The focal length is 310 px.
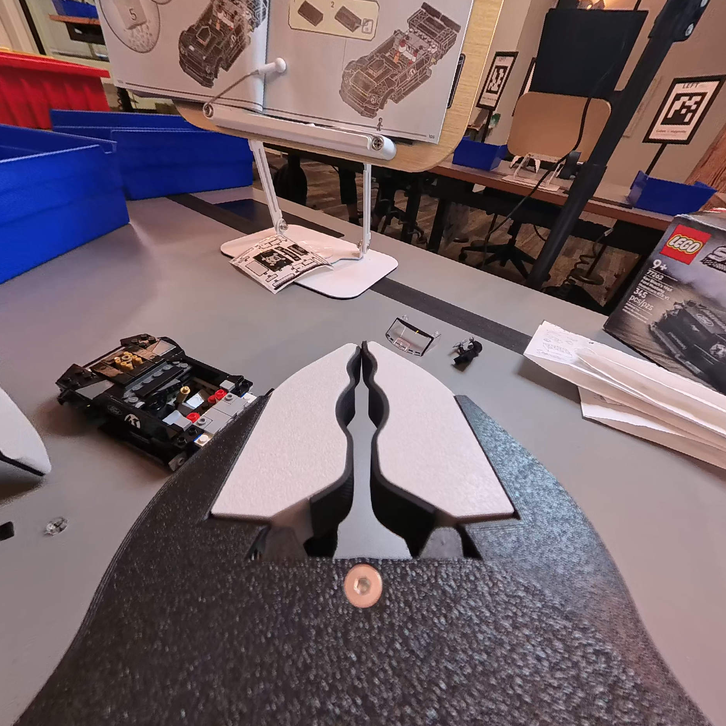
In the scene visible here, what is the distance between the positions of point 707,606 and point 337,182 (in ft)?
14.512

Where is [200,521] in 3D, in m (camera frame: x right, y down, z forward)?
(-0.032, 0.032, 0.062)

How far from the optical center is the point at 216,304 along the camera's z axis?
34.3 centimetres

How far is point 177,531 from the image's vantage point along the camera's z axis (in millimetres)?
60

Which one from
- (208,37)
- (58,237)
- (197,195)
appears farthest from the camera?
(197,195)

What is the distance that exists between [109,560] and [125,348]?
14.2cm

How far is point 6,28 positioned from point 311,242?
7298mm

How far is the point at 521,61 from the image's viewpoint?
3519 millimetres

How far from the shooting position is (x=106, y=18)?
0.320 meters

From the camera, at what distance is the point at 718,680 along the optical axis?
150 millimetres

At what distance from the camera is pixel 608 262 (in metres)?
2.892

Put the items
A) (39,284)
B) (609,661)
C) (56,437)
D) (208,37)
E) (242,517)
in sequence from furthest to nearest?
(39,284) > (208,37) > (56,437) > (242,517) > (609,661)

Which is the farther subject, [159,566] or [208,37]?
[208,37]

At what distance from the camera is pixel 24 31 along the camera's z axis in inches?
130.33

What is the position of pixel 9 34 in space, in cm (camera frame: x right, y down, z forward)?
(-469.3, -436.6, 420.6)

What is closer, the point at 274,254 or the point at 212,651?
the point at 212,651

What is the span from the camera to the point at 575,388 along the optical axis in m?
0.310

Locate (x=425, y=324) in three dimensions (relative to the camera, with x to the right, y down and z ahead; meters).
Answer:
(0.072, -0.045, 0.367)

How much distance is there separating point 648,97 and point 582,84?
3.778 metres

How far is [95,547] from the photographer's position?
0.527 feet

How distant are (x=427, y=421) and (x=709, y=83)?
2.957 metres

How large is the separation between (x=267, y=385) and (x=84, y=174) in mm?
385

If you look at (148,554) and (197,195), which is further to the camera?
(197,195)
